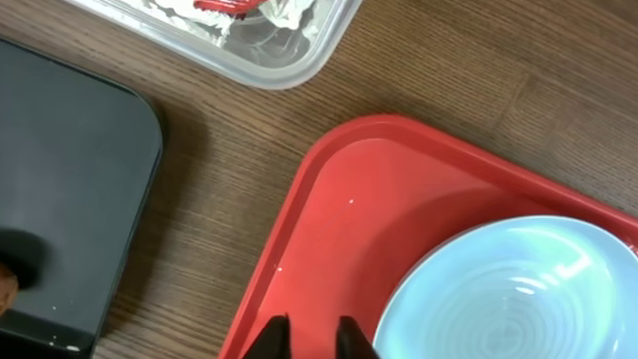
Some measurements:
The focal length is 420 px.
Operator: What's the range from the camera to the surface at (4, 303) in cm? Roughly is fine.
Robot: 22 cm
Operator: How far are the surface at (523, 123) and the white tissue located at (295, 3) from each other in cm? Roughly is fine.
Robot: 15 cm
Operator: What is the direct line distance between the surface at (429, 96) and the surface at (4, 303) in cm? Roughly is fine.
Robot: 26 cm
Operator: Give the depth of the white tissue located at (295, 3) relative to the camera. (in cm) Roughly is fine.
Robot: 21 cm
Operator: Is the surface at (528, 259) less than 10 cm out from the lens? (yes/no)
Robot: no
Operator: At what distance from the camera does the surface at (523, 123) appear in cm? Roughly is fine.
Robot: 25 cm
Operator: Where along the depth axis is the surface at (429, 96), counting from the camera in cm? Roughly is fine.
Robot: 24 cm
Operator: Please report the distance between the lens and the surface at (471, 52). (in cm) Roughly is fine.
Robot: 23 cm
